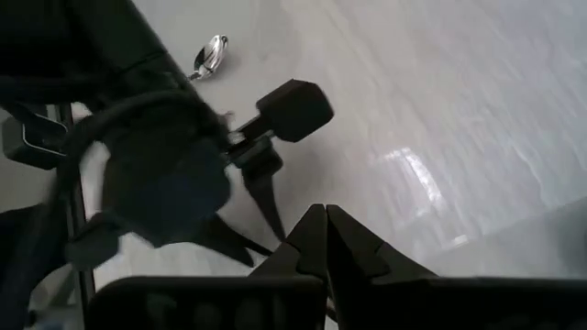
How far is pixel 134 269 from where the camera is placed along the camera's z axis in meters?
0.26

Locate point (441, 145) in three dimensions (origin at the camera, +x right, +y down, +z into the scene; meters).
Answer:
(0.115, -0.017, 0.234)

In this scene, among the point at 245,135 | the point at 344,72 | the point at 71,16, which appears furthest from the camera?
the point at 344,72

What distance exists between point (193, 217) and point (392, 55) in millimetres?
226

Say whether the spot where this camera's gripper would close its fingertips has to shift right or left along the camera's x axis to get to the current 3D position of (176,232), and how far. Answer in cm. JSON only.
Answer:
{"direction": "left", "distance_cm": 6.7}

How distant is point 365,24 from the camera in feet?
0.94

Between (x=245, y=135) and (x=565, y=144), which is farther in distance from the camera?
(x=565, y=144)

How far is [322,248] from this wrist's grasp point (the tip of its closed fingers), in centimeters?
3.8

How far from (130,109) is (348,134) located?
17.1cm

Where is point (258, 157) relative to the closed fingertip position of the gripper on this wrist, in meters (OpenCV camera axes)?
(-0.036, -0.025, 0.082)

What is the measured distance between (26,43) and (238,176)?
0.573ft

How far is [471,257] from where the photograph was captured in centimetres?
20.6

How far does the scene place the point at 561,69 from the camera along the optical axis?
0.23 m

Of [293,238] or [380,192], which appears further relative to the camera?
[380,192]

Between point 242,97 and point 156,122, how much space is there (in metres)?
0.17

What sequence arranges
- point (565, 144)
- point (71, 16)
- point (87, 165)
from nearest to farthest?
point (71, 16), point (565, 144), point (87, 165)

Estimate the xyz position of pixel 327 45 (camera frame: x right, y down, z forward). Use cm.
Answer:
(3.0, -11.9, 28.8)

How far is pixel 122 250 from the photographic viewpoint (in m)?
0.27

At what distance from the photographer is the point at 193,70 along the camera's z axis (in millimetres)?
318

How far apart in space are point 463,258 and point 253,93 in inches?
8.92

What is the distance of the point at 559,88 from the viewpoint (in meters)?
0.23

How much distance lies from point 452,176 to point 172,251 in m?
0.24

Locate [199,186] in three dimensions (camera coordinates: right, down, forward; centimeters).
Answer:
(-4.3, 0.9, 13.1)

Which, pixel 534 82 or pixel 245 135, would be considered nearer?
pixel 245 135

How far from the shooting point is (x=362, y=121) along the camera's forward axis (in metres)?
0.26

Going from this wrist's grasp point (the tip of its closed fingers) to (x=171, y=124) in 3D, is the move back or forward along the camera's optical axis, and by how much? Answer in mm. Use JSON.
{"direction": "forward", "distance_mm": 22}

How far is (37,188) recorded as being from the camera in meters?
0.32
